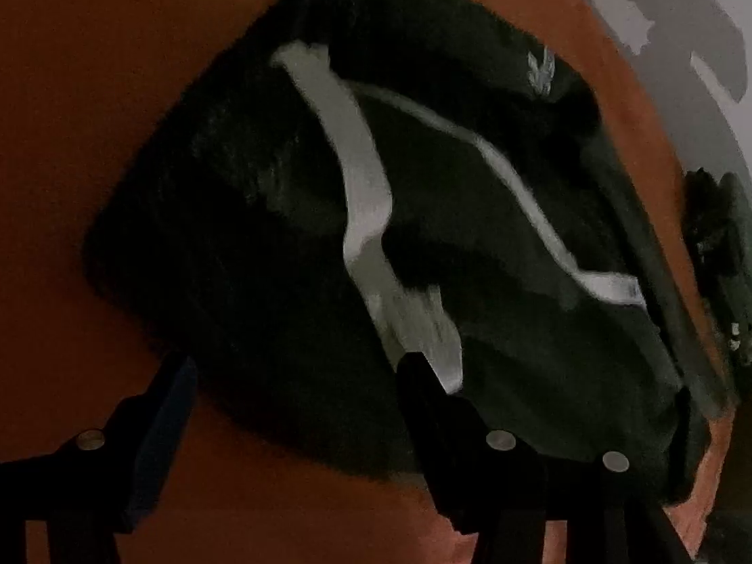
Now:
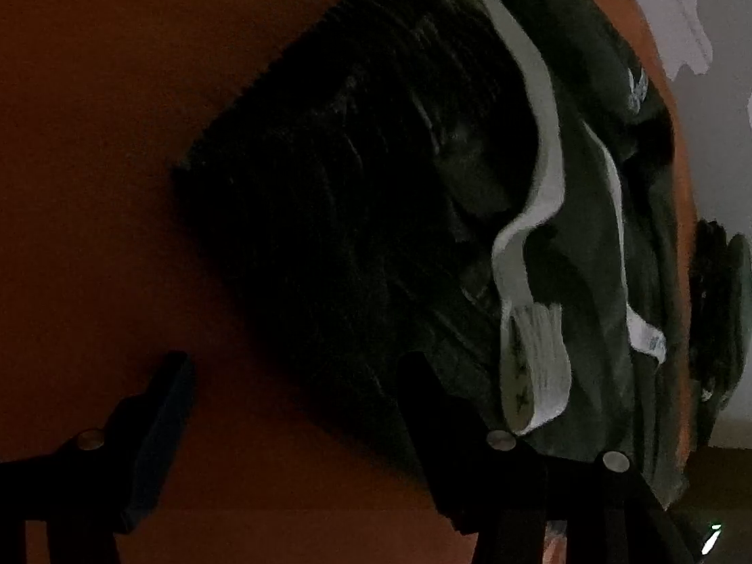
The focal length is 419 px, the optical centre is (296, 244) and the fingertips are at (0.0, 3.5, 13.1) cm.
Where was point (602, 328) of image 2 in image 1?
[527, 296]
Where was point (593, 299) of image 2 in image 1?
[505, 272]
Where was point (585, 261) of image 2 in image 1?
[473, 243]
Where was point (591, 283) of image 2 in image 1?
[496, 259]
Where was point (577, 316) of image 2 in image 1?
[484, 292]
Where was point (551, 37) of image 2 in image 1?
[409, 59]
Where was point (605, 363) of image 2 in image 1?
[548, 327]
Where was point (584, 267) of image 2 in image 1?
[478, 247]
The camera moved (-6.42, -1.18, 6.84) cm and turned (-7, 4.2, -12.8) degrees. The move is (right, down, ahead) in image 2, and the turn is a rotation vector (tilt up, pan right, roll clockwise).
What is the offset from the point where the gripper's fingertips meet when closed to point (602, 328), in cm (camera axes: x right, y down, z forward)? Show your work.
Same point in image 1: (527, 296)
Lens distortion: too large to triangulate
Estimated depth ≈ 22.2 cm
Right of the camera ≈ 20.5 cm
Down from the camera ≈ 5.6 cm
Offset = (right, down, depth) - fingertips = (20.5, 5.6, 22.2) - (0.0, 3.5, 13.1) = (20.5, 2.1, 9.1) cm
Between the fingers? no
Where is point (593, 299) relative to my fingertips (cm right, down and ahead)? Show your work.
Same point in image 1: (505, 272)
Lens distortion: too large to triangulate
Estimated depth ≈ 21.2 cm
Right of the camera ≈ 18.6 cm
Down from the camera ≈ 3.5 cm
Offset = (right, down, depth) - fingertips = (18.6, 3.5, 21.2) - (0.0, 3.5, 13.1) = (18.6, 0.0, 8.1) cm
Between the fingers? no
